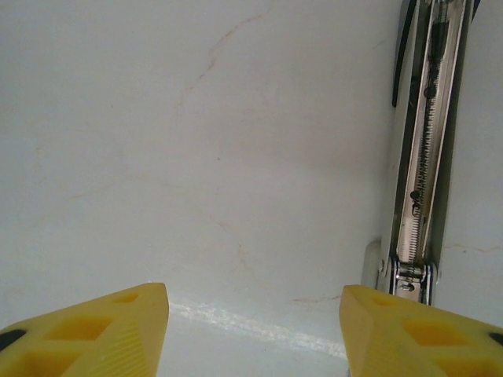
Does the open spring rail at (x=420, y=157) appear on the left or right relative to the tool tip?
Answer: right
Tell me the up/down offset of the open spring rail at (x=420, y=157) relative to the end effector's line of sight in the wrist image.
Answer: up by 2.4cm
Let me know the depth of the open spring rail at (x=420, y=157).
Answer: 13.6cm
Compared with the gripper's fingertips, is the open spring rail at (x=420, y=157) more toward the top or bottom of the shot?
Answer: top
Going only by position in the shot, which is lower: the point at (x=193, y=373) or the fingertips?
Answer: the point at (x=193, y=373)
